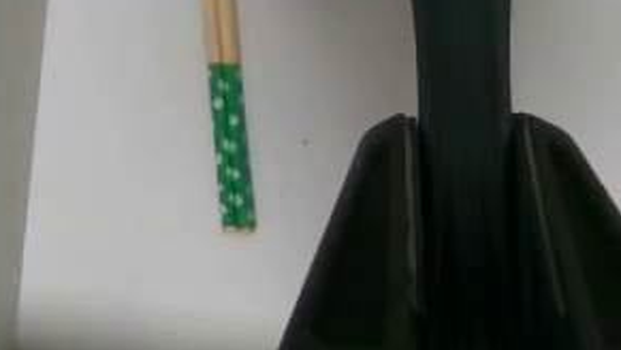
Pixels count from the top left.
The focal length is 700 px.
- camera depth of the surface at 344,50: 0.315 meters
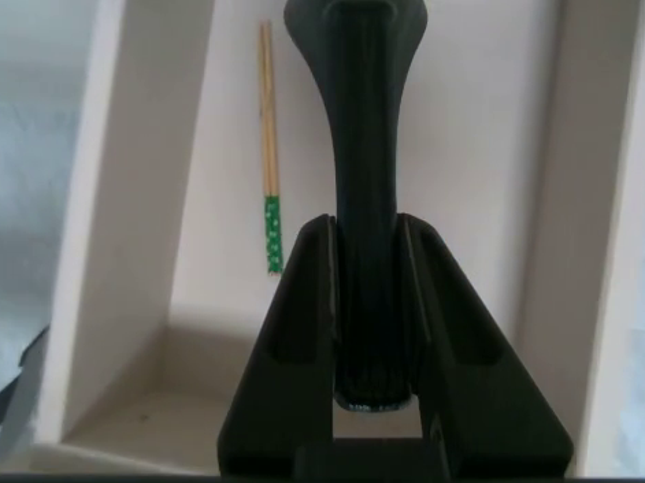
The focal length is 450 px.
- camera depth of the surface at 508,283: 0.400 meters
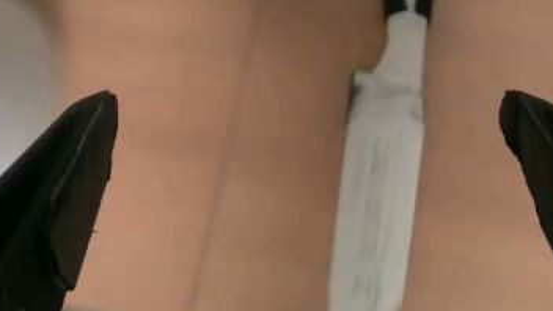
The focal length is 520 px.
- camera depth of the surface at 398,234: 0.295 meters
